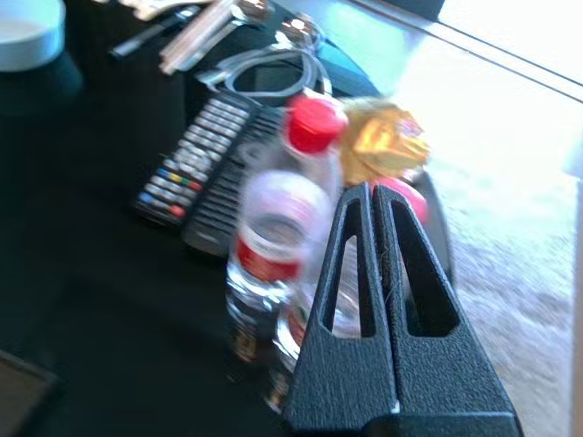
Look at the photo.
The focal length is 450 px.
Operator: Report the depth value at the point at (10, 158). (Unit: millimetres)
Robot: 442 millimeters
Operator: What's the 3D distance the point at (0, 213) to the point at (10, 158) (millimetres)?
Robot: 64 millimeters
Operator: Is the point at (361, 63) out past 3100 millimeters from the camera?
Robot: No
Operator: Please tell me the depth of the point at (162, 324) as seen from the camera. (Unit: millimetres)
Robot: 371 millimeters
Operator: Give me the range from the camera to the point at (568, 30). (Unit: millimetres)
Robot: 1558 millimeters
